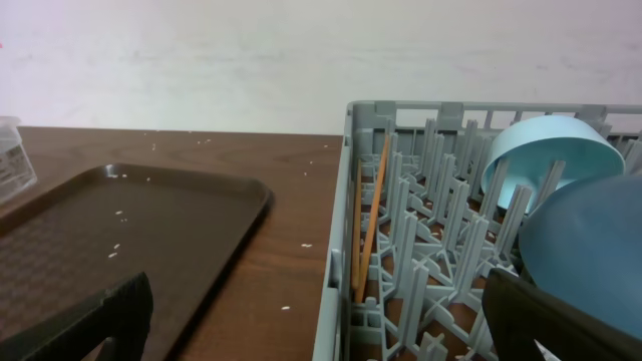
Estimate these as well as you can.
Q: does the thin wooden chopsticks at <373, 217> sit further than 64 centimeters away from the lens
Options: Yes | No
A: No
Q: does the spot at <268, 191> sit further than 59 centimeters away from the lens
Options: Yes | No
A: No
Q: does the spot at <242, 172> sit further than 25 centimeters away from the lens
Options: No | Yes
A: Yes
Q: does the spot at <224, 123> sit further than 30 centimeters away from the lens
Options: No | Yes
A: Yes
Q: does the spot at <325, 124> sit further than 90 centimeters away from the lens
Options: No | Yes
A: No
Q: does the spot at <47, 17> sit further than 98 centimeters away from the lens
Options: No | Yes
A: No
